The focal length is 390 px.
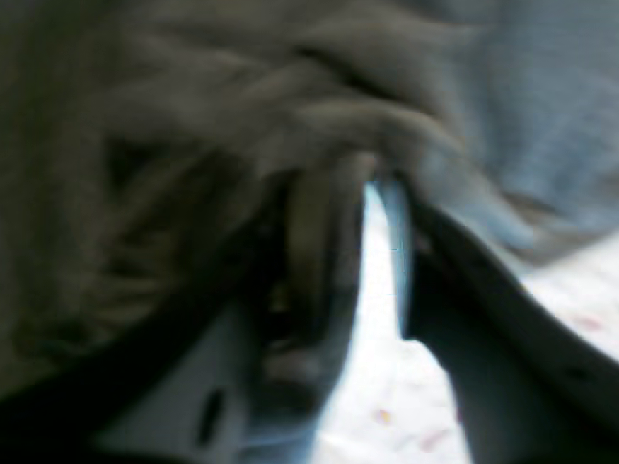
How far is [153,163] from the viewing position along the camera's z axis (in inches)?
5.51

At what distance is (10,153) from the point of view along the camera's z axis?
14.2 centimetres

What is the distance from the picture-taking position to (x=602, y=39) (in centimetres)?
13.3

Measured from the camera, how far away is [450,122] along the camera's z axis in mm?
140

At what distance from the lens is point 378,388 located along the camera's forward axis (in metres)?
0.196

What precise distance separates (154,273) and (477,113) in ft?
0.439

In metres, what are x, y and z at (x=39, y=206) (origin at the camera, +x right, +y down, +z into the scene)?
(-0.092, -0.009, 0.144)

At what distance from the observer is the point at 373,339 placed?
18.7 centimetres

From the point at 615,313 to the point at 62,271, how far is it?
10.03 inches

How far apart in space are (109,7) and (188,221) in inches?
2.80

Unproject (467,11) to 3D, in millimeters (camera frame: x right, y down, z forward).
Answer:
(56, -78, 131)

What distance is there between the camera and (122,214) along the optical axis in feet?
0.474

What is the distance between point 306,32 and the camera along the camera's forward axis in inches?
5.16

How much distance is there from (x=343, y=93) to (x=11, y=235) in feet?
0.418

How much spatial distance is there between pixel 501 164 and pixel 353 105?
0.063m

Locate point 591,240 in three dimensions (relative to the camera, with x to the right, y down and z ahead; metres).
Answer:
(0.127, 0.004, 0.161)

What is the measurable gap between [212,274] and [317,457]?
16.9cm

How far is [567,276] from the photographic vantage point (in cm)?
17.3
